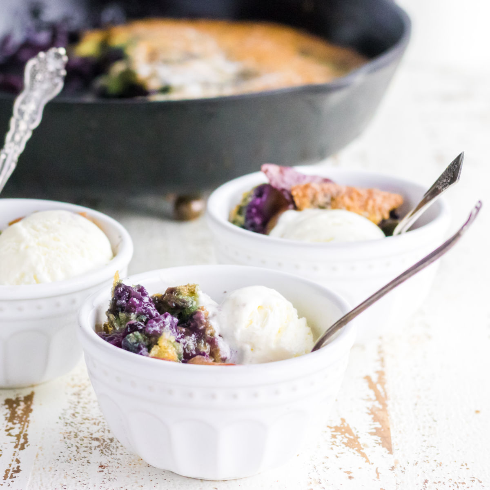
Input: Not the pixel distance, the real one: how far is the golden brown crust at <347, 199> from the scoop of vanilla ice cream at <325, 226> in inches?
Output: 1.2 inches
Input: Tell me the width of the white ramekin with beaded rim at <218, 394> in the real world. Give it in inches.
Output: 3.5 inches
Input: Quick check: how far is the white ramekin with beaded rim at <218, 394> from the silver spoon at <398, 280> in inches?
Output: 3.0 inches
Input: Could you estimate how far the white ramekin with beaded rim at <218, 394> is from the camera in inches?
Output: 14.4 inches
Input: Longest visible extent of the golden brown crust at <347, 199> in inches?
Output: 2.0 inches
